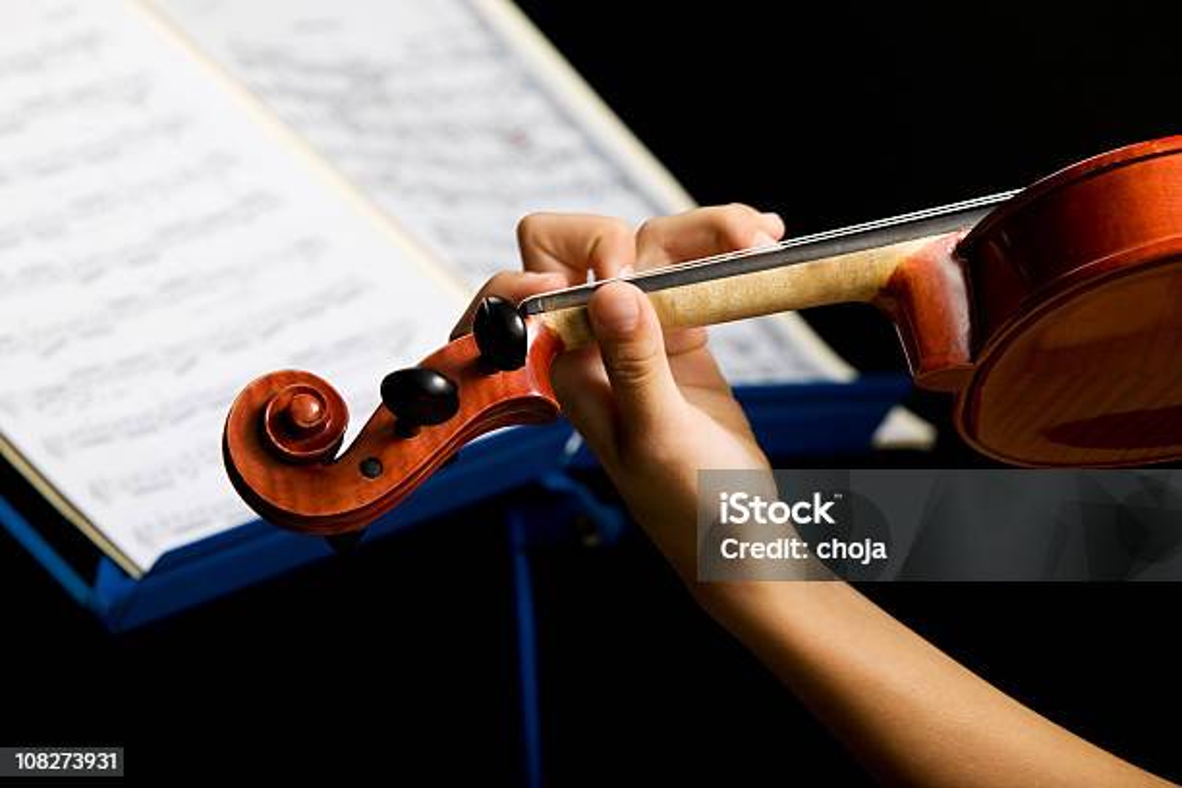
deeper of the surface at x=929, y=535 and the violin scroll at pixel x=389, y=443 = the surface at x=929, y=535
measured depth of the violin neck at pixel x=775, y=275 = 22.5 inches
camera range gap the surface at x=126, y=315 over the violin peg at pixel x=420, y=398 = 6.8 inches
d(the violin peg at pixel x=420, y=398, the violin scroll at pixel x=389, y=443) = 1.2 inches
the surface at x=1121, y=288 depth from viewpoint = 20.9 inches
point-to-point distance the violin neck at pixel x=775, y=275–the surface at x=126, y=340 = 10.5 inches
